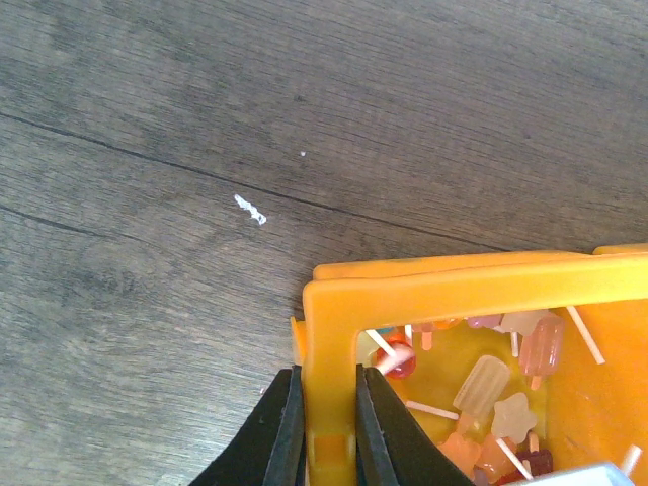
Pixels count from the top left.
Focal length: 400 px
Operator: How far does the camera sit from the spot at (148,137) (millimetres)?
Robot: 143 millimetres.
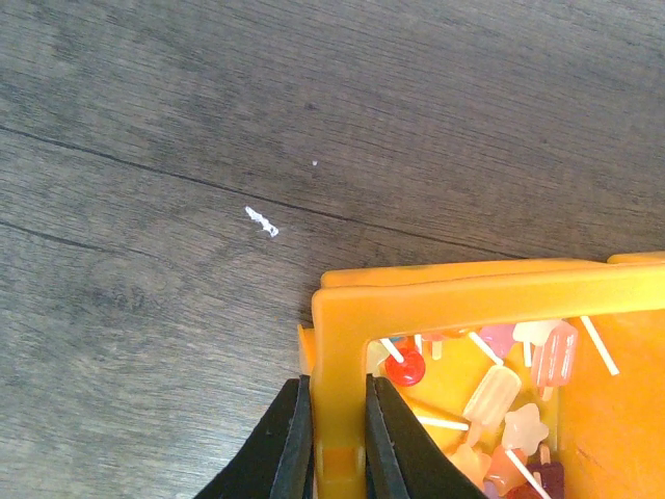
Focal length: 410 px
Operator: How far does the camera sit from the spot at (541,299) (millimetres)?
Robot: 83 millimetres.
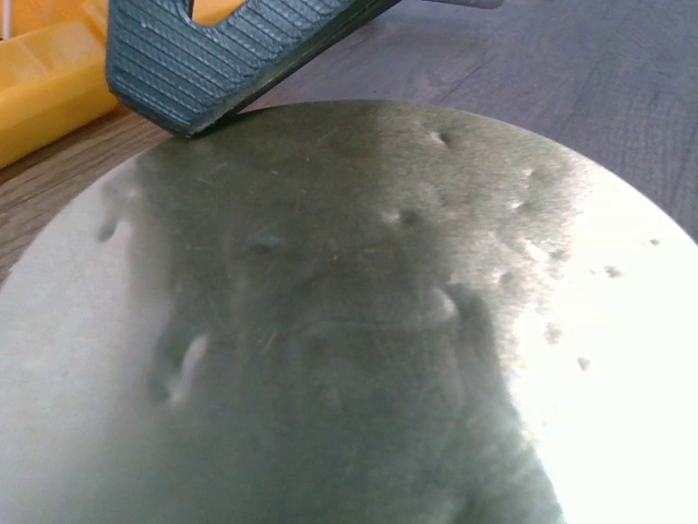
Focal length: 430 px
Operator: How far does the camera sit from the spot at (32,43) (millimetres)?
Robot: 162 millimetres.
